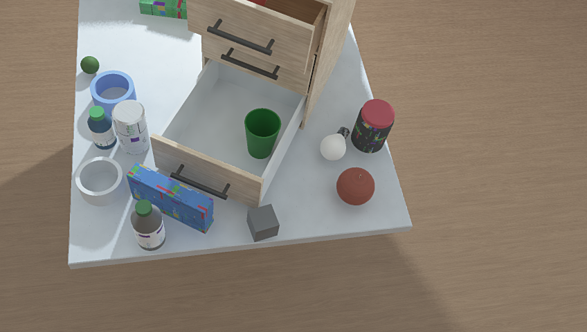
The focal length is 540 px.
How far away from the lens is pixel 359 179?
114.5 cm

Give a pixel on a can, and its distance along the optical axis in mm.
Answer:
[131, 126], 1107 mm

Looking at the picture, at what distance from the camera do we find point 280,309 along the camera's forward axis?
1922 millimetres

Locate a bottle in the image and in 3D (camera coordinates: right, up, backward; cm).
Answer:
(148, 225), at (-26.9, -11.1, -100.3)

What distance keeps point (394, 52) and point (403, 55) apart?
0.050 meters

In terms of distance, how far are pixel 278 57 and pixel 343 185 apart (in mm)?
309

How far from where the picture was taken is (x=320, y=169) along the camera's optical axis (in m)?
1.238

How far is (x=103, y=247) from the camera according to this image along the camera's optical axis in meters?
1.082

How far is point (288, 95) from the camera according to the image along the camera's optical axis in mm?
1281

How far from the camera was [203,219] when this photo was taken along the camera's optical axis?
3.490ft

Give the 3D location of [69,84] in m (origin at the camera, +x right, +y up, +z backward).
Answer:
(-0.962, 0.350, -2.320)

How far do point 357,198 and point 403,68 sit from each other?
1.600m

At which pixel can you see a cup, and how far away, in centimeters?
[262,127], 121.5 centimeters

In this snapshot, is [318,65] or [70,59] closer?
[318,65]

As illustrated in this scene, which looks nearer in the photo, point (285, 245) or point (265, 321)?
point (265, 321)

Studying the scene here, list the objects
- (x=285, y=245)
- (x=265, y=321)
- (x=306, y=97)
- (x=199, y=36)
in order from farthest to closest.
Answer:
1. (x=285, y=245)
2. (x=265, y=321)
3. (x=199, y=36)
4. (x=306, y=97)

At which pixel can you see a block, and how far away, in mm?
(262, 223), 1095 mm

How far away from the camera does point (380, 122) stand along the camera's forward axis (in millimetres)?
1183

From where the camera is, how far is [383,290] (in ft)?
6.575

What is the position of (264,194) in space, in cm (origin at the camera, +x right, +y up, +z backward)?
(-6.3, -6.1, -117.6)

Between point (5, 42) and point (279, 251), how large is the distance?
154.7 centimetres
